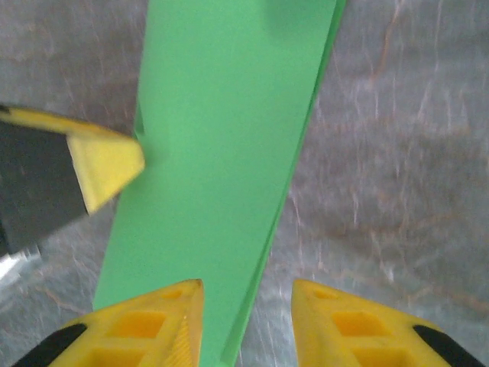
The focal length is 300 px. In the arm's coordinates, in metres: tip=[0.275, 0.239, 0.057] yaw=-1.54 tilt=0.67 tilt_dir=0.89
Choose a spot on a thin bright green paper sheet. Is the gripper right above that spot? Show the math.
Thin bright green paper sheet: at (231, 69)
Going straight down, the gripper lands at: (297, 260)
Gap right in the picture ≈ -0.031 m
Gap up in the picture ≈ 0.085 m
Picture right, in the arm's axes = (cos(yaw), sin(yaw)) = (cos(-1.54), sin(-1.54)) = (0.031, -1.000)
Picture up, in the arm's axes = (-sin(yaw), cos(yaw)) = (1.000, 0.031)
Move = gap right * picture right + gap up * picture up = -0.031 * (0.031, -1.000) + 0.085 * (1.000, 0.031) = (0.084, 0.034) m
Target = tip + move = (0.275, 0.239) + (0.084, 0.034) = (0.359, 0.273) m
Distance to move = sqrt(0.084^2 + 0.034^2) = 0.091 m
Lined up (within 0.02 m)? 0.091 >= 0.02, so no
